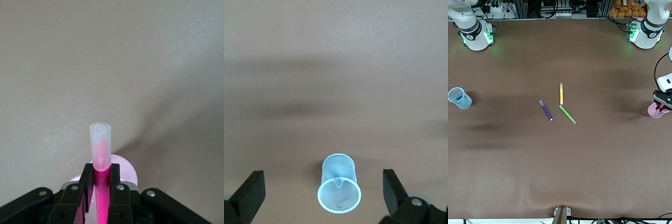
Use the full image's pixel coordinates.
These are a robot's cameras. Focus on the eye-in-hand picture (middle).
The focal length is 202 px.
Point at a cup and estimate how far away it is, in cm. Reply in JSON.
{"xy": [339, 189], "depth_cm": 48.6}
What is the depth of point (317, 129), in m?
0.478
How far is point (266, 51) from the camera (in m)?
0.431
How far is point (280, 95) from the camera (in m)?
0.457
